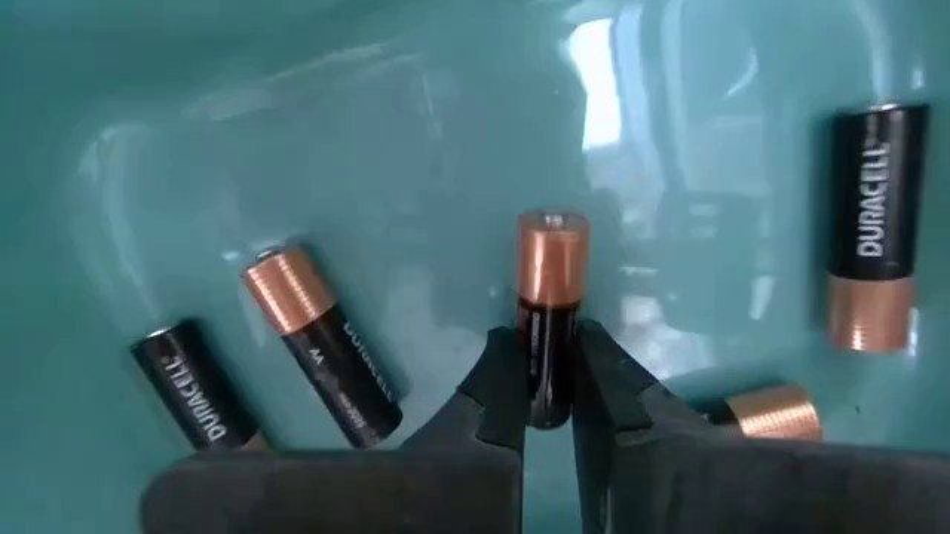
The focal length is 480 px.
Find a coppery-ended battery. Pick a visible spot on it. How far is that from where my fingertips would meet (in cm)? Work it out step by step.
Where the fingertips would meet: at (526, 354), depth ≈ 10.9 cm
Coppery-ended battery: at (879, 134), depth ≈ 8.5 cm
Forward = object depth - fingertip depth = 8.5 - 10.9 = -2.4 cm
Right of the fingertips ≈ 6.0 cm
Down from the fingertips ≈ -4.3 cm
Total distance = sqrt(forward^2 + right^2 + down^2) = sqrt((-2.4)^2 + 6.0^2 + (-4.3)^2) = 7.8 cm
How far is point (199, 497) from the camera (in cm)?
3.6
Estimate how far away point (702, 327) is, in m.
0.105
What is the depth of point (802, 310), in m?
0.102
